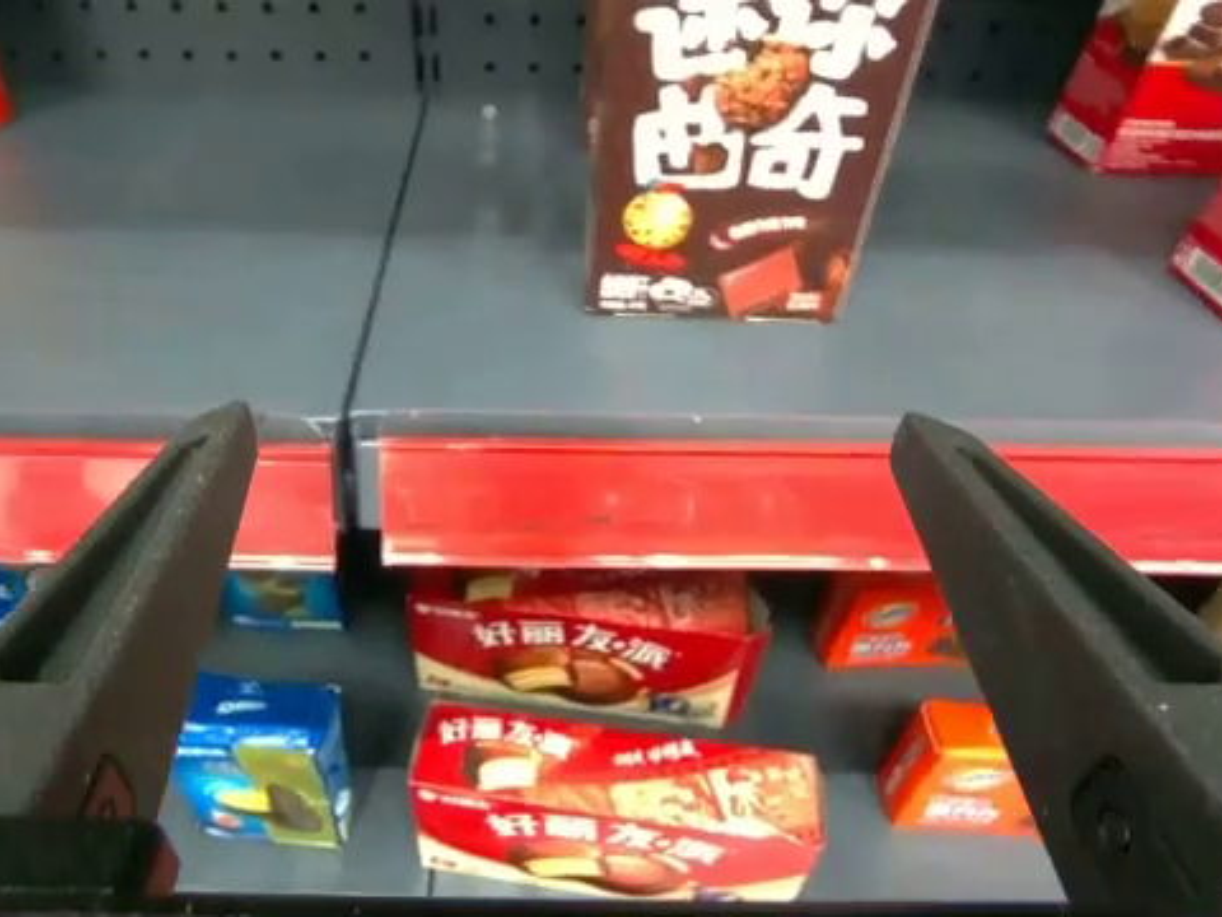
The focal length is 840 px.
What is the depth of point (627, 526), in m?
0.273
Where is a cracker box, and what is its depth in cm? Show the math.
Pixel: (571, 806)
Endpoints: (412, 783), (823, 842)
Size in the image = √((823 - 412)² + (842 - 783)²) = 415 px
Real size ≈ 21.8 cm
Depth = focal length · real size / size in the image = 840 · 21.8 / 415 = 44.1 cm
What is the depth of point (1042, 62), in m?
0.465
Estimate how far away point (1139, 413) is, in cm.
26.8
